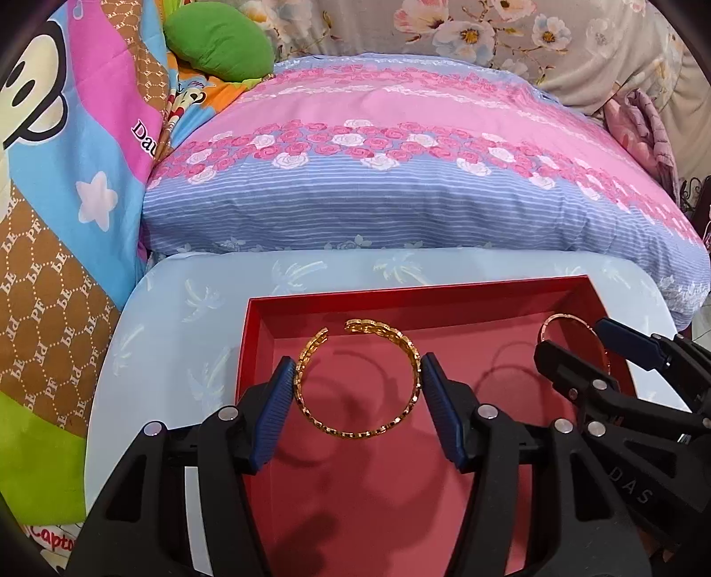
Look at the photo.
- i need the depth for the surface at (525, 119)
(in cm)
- Approximately 40.3 cm.
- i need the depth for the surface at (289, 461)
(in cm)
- Approximately 13.5 cm.
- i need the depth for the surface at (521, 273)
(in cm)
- Approximately 21.3 cm.
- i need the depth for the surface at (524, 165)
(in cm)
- Approximately 27.1 cm.
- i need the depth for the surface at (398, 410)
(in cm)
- Approximately 15.3 cm.
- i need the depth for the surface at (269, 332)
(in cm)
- Approximately 17.0 cm.
